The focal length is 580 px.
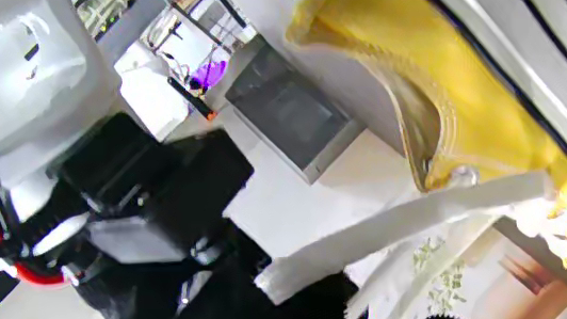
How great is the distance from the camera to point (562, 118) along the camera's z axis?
0.18 metres

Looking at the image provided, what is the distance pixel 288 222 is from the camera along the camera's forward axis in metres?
0.83

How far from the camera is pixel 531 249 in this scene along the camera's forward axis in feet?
1.89

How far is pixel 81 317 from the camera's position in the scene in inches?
35.44

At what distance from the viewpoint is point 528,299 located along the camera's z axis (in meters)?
0.56

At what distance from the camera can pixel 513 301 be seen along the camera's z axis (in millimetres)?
566

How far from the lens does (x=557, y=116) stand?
183 mm

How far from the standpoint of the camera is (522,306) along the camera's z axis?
0.56m
